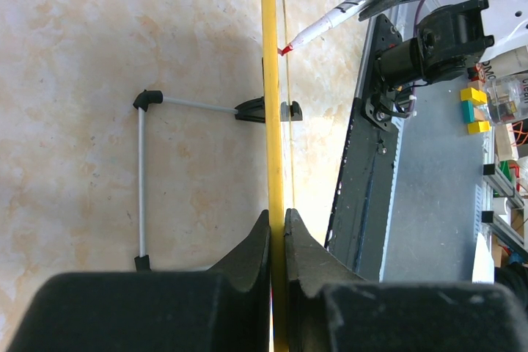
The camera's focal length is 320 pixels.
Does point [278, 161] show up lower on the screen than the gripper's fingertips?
no
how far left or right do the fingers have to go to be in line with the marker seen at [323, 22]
right 27 millimetres
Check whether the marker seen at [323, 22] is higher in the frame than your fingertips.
yes
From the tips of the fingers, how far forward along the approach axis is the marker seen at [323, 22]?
117 millimetres
